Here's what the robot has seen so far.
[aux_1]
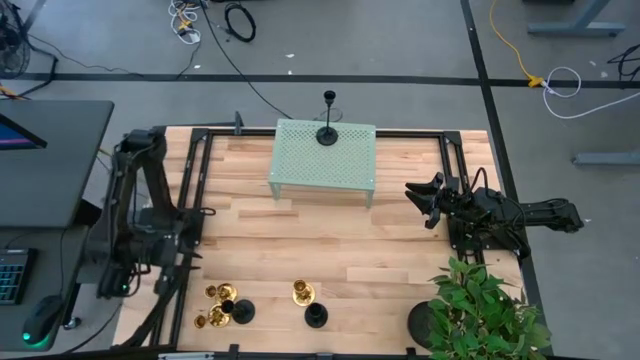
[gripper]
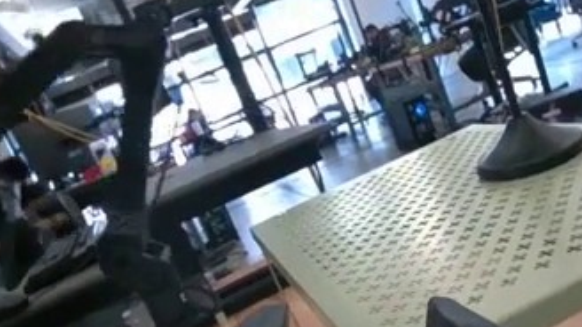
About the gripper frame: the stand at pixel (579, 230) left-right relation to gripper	right
